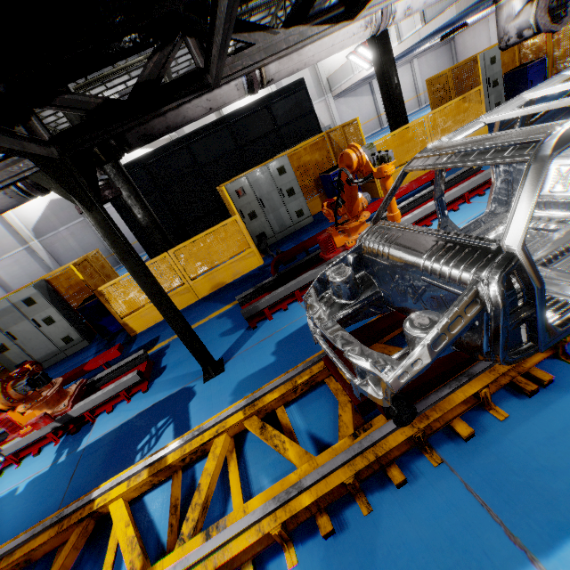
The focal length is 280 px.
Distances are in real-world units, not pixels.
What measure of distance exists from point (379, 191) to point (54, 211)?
71.9 ft

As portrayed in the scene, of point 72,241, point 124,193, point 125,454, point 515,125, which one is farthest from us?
point 72,241

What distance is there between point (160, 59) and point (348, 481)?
4.58 m

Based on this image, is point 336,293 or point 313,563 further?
point 336,293

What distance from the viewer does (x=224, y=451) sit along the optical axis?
9.94ft

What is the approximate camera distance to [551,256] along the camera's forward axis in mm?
2934

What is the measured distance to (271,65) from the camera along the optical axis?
3645 mm

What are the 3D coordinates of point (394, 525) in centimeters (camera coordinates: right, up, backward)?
(77, -169, -200)

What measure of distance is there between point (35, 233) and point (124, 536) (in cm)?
2397

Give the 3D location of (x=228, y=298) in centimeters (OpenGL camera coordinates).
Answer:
(-136, -33, -688)

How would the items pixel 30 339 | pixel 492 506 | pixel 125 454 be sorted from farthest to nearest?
pixel 30 339 > pixel 125 454 > pixel 492 506

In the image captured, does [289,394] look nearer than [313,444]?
No

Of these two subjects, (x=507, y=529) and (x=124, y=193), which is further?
(x=124, y=193)

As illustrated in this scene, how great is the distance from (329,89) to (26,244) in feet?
81.2

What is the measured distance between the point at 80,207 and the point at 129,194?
15.0 ft

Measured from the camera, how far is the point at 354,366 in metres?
2.21

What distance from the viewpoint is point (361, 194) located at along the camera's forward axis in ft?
15.4

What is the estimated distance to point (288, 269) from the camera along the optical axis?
5.77 meters

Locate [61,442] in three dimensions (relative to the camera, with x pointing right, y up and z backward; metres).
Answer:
(-3.69, -2.60, -4.72)

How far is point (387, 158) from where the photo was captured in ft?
12.3

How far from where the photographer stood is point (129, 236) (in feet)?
70.3

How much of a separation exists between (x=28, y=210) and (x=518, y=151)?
1018 inches

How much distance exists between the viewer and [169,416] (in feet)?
13.4
